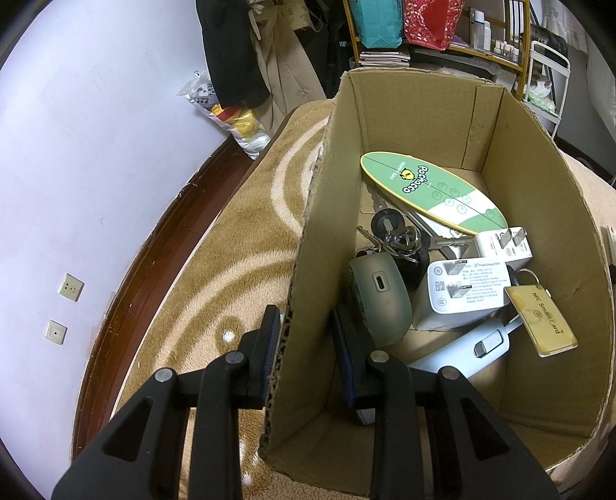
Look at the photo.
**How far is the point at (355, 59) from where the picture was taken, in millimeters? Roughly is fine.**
The range from the camera to the point at (355, 59) is 683 mm.

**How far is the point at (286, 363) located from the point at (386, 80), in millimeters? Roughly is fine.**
From the point at (286, 363) to the point at (386, 80) it is 202 mm.

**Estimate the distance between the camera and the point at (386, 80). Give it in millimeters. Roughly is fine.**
From the viewpoint of this photo, the point at (386, 80) is 147 mm away.

